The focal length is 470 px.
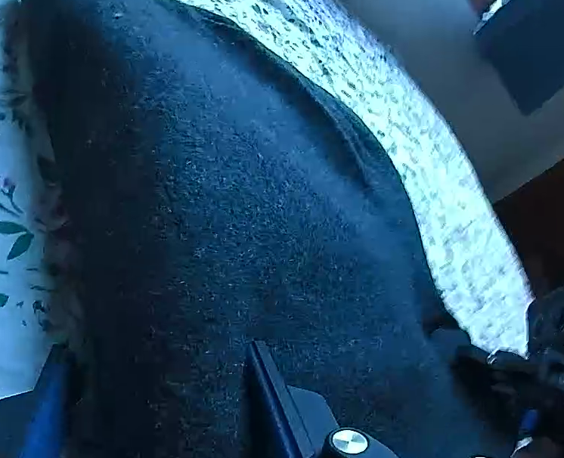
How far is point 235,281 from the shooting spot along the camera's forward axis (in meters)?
0.120

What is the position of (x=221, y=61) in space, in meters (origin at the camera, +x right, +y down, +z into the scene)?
(-0.026, -0.080, 0.210)

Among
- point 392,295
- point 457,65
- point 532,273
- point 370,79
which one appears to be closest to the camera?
point 392,295

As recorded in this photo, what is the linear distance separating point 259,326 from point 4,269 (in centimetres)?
7.1

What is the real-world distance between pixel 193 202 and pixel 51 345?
5.4 centimetres

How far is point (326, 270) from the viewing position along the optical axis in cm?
16.0

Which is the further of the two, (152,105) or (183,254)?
(152,105)

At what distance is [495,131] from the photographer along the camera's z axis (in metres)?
1.621

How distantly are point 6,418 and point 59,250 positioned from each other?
2.53 inches

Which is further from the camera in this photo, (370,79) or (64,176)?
(370,79)

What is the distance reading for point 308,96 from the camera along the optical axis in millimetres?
254

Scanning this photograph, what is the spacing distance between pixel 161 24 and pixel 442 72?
1.188 meters

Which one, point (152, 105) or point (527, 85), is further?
point (527, 85)

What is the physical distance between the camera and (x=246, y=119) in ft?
0.575

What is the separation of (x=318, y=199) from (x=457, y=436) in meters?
0.130

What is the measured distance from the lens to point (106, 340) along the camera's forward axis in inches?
4.07

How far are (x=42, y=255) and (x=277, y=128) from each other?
0.389ft

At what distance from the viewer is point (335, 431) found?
84mm

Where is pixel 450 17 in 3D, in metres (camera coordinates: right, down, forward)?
(0.449, -0.508, 1.021)

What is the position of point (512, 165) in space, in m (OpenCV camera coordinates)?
(1.092, -0.289, 1.965)

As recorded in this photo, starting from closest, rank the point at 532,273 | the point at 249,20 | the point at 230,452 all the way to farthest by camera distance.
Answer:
1. the point at 230,452
2. the point at 249,20
3. the point at 532,273

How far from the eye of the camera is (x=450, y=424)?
19.2cm

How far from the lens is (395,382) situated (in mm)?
165
